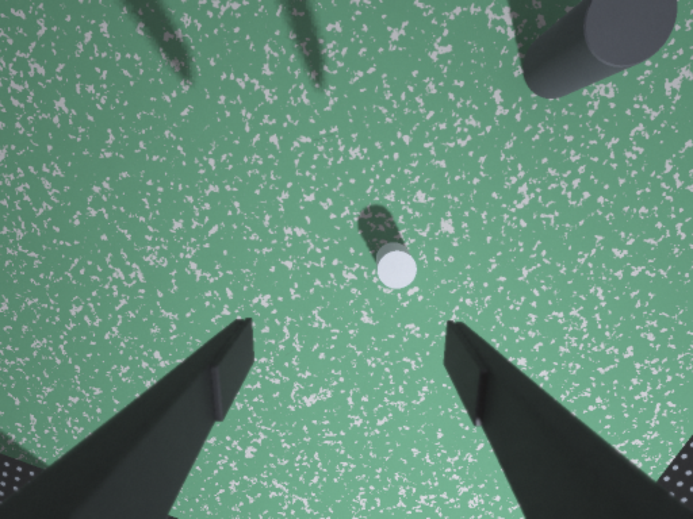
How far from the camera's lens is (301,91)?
0.225m

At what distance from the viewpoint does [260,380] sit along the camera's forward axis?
0.906 feet

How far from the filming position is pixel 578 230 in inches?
9.27

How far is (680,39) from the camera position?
0.678 ft

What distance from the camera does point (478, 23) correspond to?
0.211 m

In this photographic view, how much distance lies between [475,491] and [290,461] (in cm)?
16.1

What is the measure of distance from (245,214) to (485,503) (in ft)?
1.032

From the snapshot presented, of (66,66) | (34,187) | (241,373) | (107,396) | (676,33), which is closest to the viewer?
(241,373)

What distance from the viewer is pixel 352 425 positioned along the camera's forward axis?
0.281 metres

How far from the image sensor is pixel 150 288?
0.863 ft

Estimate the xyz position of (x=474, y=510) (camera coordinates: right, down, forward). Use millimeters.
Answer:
(111, 218, 293)

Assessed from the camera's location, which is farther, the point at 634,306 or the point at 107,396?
the point at 107,396

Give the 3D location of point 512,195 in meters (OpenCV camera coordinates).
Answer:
(0.114, -0.044, 0.233)

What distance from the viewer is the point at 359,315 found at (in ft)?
0.848

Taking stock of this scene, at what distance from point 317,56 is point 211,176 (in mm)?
109

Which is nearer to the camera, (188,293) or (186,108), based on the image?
(186,108)

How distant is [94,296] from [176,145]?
0.140m
